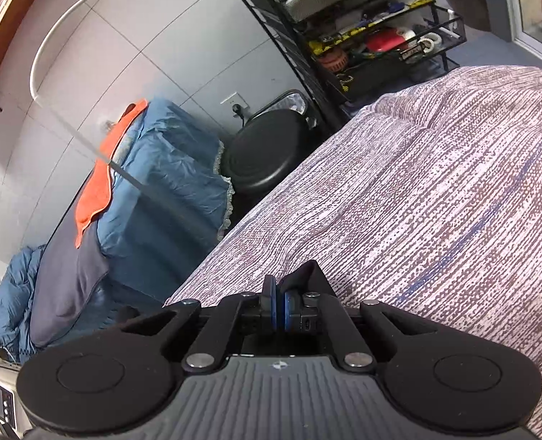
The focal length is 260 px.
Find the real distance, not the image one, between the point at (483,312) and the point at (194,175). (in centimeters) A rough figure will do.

Around 64 cm.

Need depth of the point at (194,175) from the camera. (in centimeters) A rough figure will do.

Around 63 cm.

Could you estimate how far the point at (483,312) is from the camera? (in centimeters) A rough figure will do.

Around 8 cm.

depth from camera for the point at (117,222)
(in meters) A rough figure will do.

Around 0.51 m.

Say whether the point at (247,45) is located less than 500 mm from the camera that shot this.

No.

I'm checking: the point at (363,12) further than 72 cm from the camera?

No.

